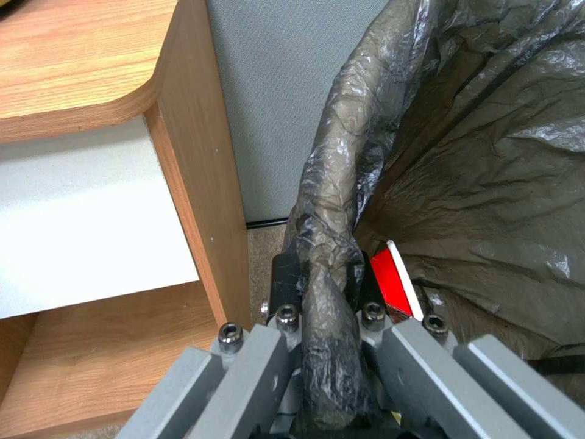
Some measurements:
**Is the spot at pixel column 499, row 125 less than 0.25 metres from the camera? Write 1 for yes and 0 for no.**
1

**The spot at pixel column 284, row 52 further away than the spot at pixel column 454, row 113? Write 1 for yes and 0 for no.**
1

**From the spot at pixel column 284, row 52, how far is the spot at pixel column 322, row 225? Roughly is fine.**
0.48 metres

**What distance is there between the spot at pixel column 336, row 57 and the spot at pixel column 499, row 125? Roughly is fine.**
0.40 metres

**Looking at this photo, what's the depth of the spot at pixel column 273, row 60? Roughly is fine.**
0.54 metres

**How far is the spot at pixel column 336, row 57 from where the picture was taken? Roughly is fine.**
0.55 metres

